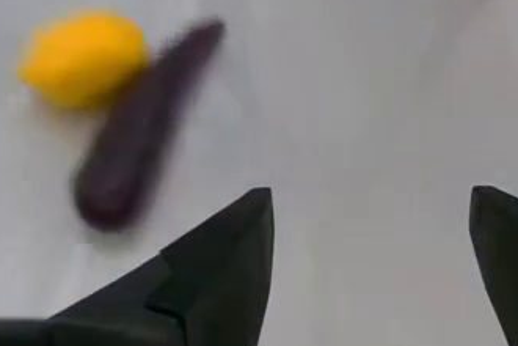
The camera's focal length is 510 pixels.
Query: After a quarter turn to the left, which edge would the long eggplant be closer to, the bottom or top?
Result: bottom
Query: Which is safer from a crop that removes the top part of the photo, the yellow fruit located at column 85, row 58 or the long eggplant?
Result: the long eggplant
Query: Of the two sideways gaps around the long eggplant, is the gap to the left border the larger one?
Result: no
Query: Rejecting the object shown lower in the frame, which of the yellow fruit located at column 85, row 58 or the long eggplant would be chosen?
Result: the yellow fruit
